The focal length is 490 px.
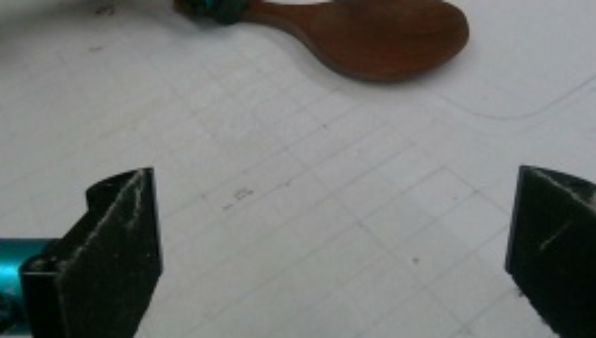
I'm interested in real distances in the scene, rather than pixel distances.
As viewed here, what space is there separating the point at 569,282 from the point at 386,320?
0.328 feet

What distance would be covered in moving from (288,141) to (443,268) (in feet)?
0.323

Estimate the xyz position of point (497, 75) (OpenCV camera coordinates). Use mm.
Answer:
(103, -48, 257)

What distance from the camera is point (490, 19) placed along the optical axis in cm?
29.3

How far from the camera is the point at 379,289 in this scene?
18.5cm

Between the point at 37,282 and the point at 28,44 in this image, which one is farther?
the point at 28,44

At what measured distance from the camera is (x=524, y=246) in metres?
0.097

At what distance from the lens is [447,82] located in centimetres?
26.0

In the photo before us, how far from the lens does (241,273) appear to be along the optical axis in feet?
0.651

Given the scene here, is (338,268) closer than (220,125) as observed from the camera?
Yes

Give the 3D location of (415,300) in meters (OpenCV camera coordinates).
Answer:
(0.043, 0.048, 0.180)

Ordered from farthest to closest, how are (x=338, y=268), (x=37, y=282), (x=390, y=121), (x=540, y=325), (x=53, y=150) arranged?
(x=53, y=150) → (x=390, y=121) → (x=338, y=268) → (x=540, y=325) → (x=37, y=282)

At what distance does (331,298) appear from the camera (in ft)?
0.608

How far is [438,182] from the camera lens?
21.6cm

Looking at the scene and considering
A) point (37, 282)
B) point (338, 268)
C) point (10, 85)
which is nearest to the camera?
point (37, 282)

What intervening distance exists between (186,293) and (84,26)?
263 millimetres

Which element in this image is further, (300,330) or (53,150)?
(53,150)

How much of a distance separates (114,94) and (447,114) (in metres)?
0.195

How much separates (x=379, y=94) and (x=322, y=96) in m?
0.030

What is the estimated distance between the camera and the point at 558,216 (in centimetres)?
8.6

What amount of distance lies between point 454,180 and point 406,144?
3.0cm

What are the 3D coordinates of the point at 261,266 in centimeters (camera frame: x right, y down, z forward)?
(-1.5, 4.0, 19.9)

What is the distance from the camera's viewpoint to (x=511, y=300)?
174mm
